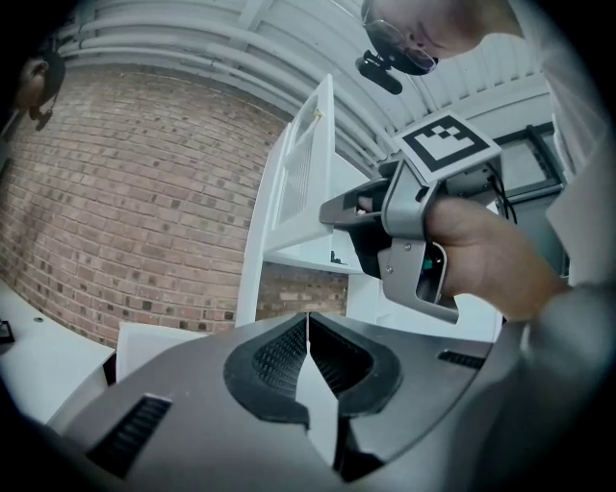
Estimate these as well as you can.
Input: Depth of point x=382, y=340 from the viewer?
Output: 6.0 centimetres
Input: nearer the camera? point x=351, y=147 or point x=250, y=288
Output: Point x=250, y=288
Input: Could you tell me how far apart point x=326, y=218 and point x=250, y=288 really are?
Output: 37.3 centimetres
Input: What's the range from the camera to point x=352, y=133?
Output: 116.9 centimetres
Input: What's the distance from my viewpoint to point x=361, y=208?
Output: 13.5 centimetres
Input: From this vantage point, how far off is point x=192, y=134?
Output: 57.5 centimetres
